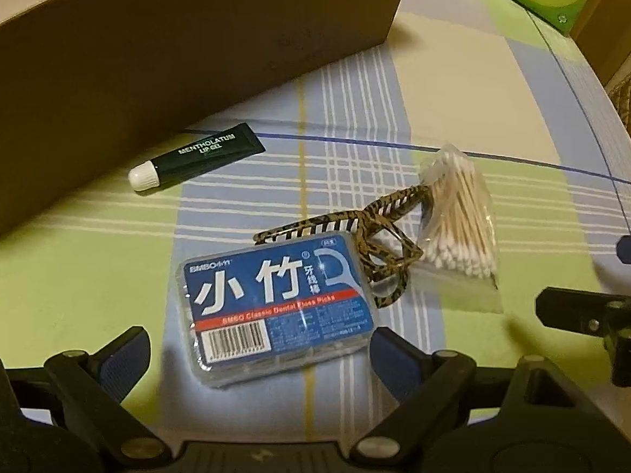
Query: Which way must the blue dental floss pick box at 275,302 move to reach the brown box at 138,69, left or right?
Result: left
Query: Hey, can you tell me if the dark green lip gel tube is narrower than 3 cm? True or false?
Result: True.
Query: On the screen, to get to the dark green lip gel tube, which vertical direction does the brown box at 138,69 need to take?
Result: down
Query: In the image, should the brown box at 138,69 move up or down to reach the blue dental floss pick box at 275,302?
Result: down
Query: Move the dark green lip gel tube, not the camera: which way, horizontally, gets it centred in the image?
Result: right
